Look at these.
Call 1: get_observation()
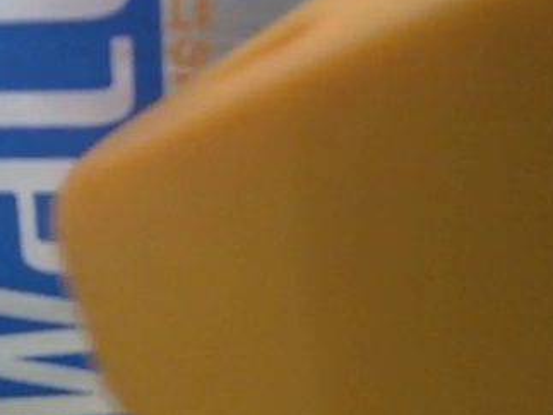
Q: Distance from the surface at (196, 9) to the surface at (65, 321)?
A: 25 millimetres
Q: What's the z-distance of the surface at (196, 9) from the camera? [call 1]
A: 44 millimetres
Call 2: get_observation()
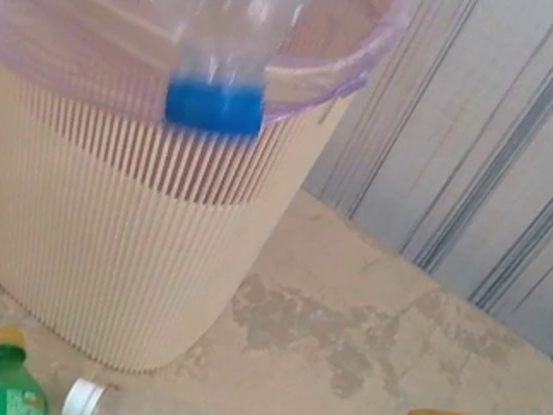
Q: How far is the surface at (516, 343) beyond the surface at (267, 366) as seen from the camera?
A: 142 millimetres
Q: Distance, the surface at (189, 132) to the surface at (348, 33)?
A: 205 millimetres
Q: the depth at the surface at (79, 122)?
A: 378 millimetres
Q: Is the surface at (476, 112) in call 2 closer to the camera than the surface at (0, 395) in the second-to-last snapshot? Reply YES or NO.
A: NO
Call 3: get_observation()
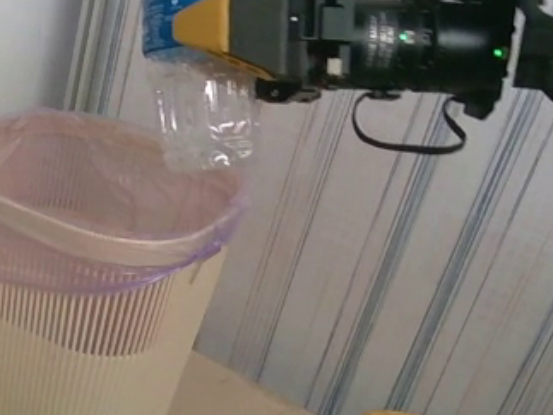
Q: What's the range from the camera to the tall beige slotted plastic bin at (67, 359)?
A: 481 millimetres
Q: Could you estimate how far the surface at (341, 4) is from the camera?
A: 379 millimetres
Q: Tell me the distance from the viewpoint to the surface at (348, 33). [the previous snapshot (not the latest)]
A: 509 millimetres
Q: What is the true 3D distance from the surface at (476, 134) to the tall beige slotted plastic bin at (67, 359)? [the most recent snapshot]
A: 514 millimetres
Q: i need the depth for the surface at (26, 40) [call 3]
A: 884 millimetres
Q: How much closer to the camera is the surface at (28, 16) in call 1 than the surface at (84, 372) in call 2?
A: 467 millimetres
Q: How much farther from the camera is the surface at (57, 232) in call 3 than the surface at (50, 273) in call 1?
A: 388 millimetres
